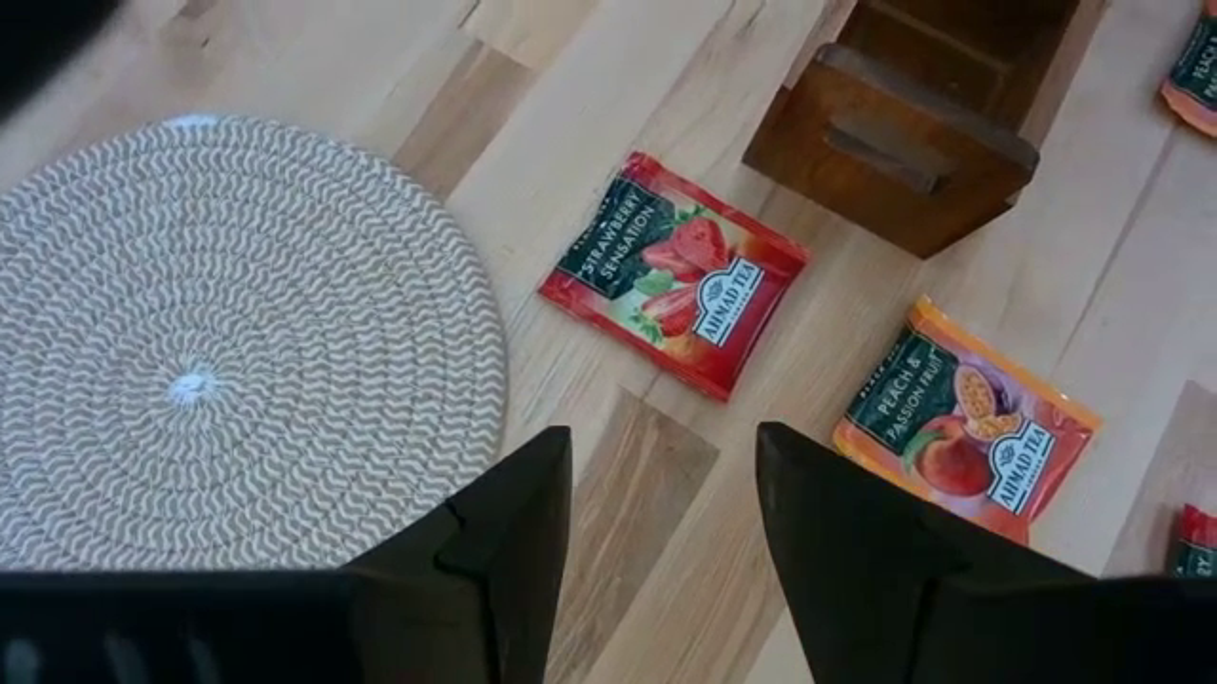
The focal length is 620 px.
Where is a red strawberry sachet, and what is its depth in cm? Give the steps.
Pixel: (677, 272)
Edge pixels: (592, 224), (764, 326)
Apparent span = √((764 − 592)² + (326 − 224)²) = 200 px
True span ≈ 7.1 cm
Distance = focal length × true span ÷ apparent span = 620 × 7.1 ÷ 200 = 22.0 cm
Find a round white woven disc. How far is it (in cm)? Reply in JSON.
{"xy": [255, 373], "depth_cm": 20.1}
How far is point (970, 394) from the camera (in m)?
0.214
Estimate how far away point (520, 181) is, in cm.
22.6
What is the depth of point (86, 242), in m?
0.206
